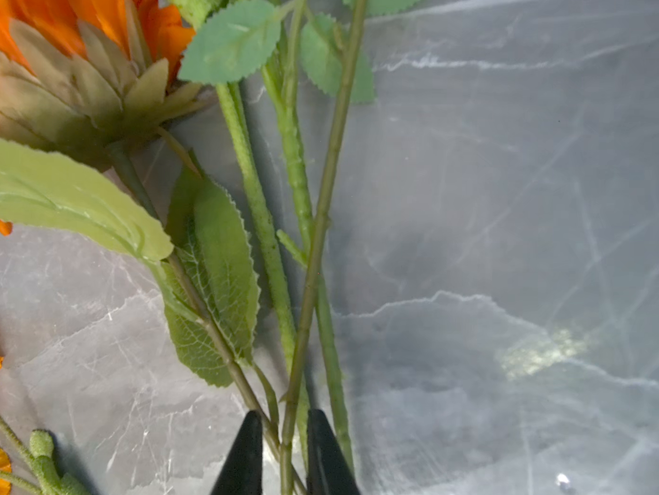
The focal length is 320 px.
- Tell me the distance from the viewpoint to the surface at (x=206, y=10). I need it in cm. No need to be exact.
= 11
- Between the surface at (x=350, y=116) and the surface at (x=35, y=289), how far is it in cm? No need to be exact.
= 19
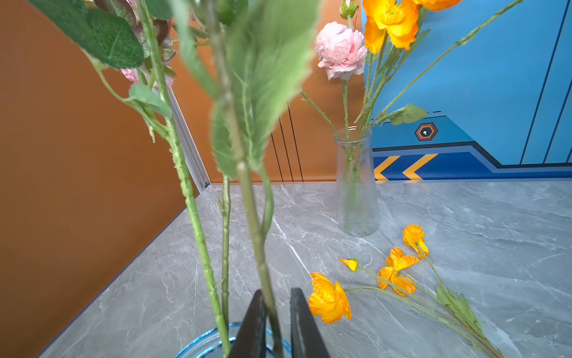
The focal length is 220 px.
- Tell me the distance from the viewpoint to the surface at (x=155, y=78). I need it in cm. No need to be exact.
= 12
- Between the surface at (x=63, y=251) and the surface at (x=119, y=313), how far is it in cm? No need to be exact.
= 20
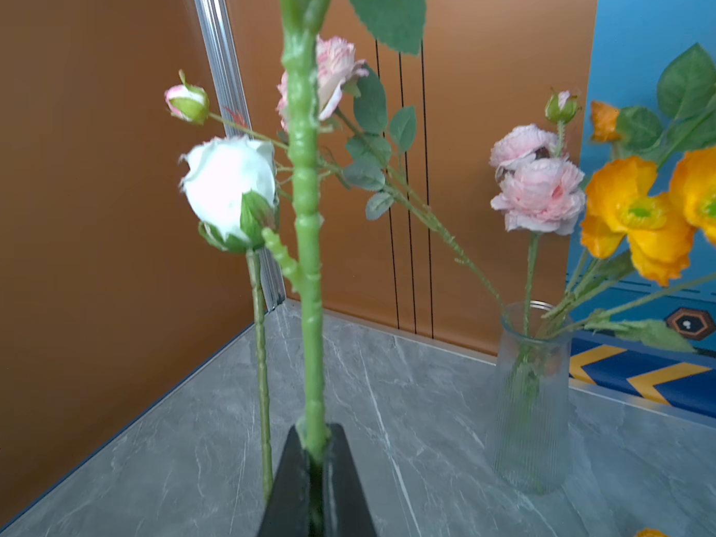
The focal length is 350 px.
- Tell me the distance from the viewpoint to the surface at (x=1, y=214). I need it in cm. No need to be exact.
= 42
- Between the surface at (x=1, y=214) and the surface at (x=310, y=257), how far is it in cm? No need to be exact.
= 60
